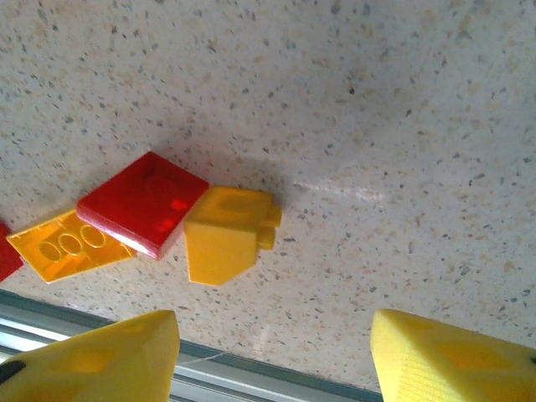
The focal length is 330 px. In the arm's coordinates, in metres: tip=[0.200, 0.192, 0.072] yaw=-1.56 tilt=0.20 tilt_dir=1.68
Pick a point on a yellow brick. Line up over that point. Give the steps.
Yellow brick: pixel (226, 234)
Spot straight below the gripper: (300, 216)
Error right in the picture: about -0.024 m
Error up in the picture: about 0.007 m, after correcting for the viewing angle (in raw pixels, the point is below the landing spot)
Picture right, in the arm's axes = (cos(yaw), sin(yaw)) = (cos(-1.56), sin(-1.56)) = (0.011, -1.000)
Picture up, in the arm's axes = (-sin(yaw), cos(yaw)) = (1.000, 0.011)
Move = error right * picture right + error up * picture up = -0.024 * (0.011, -1.000) + 0.007 * (1.000, 0.011) = (0.007, 0.024) m
Goal = tip + move = (0.200, 0.192) + (0.007, 0.024) = (0.207, 0.216) m
Length of the move = sqrt(0.007^2 + 0.024^2) = 0.025 m
Already lined up (within 0.02 m)? 0.025 >= 0.02, so no
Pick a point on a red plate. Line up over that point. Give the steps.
Red plate: pixel (142, 201)
Spot straight below the gripper: (300, 216)
Error right in the picture: about -0.057 m
Error up in the picture: about 0.019 m
Picture right, in the arm's axes = (cos(yaw), sin(yaw)) = (cos(-1.56), sin(-1.56)) = (0.011, -1.000)
Picture up, in the arm's axes = (-sin(yaw), cos(yaw)) = (1.000, 0.011)
Move = error right * picture right + error up * picture up = -0.057 * (0.011, -1.000) + 0.019 * (1.000, 0.011) = (0.018, 0.057) m
Goal = tip + move = (0.200, 0.192) + (0.018, 0.057) = (0.218, 0.249) m
Length of the move = sqrt(0.018^2 + 0.057^2) = 0.060 m
Already lined up (within 0.02 m)? 0.060 >= 0.02, so no
